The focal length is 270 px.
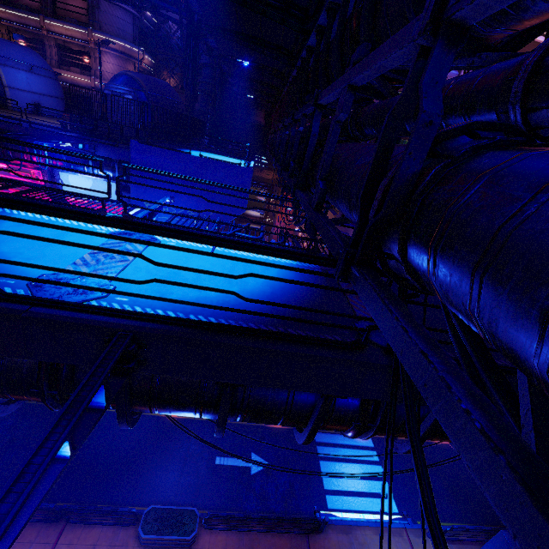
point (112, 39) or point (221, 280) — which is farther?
point (112, 39)

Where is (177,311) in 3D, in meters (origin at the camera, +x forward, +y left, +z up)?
(4.06, 1.43, -0.55)

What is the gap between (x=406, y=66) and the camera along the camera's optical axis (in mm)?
3795

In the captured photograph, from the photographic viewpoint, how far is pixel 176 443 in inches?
580

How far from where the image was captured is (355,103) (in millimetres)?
7754

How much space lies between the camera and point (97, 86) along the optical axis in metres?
33.3

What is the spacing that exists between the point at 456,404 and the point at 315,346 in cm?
249

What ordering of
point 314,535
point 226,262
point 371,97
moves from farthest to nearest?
point 314,535, point 371,97, point 226,262

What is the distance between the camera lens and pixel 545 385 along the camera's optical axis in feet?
4.75

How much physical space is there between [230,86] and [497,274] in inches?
1874

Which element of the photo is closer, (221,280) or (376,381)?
(376,381)

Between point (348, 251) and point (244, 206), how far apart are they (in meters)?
16.0

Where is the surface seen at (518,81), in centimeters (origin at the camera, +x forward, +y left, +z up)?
(235, -209, 165)

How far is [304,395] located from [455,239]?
3.50 metres

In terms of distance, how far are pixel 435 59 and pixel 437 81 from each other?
5.7 inches

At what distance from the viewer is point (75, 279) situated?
13.8 ft

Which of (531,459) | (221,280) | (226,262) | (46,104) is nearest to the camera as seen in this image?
(531,459)

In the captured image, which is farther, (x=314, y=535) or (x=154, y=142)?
(x=154, y=142)

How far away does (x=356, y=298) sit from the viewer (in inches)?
223

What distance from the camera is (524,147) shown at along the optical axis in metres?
2.11

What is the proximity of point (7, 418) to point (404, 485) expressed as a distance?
70.4 feet

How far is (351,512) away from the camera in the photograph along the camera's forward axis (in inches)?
535

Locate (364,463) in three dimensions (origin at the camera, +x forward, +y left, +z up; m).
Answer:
(15.96, -5.21, -11.00)
